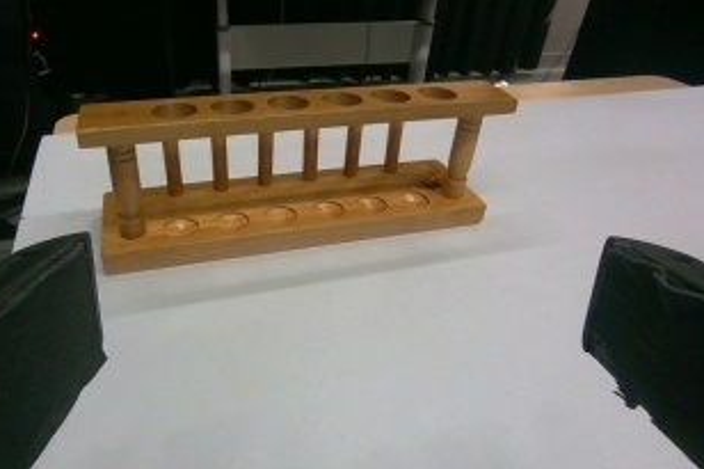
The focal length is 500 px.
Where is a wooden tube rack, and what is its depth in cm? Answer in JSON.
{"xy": [174, 225], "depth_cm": 29.4}
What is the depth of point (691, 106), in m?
0.545
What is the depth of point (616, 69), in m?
1.421
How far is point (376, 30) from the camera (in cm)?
181.0
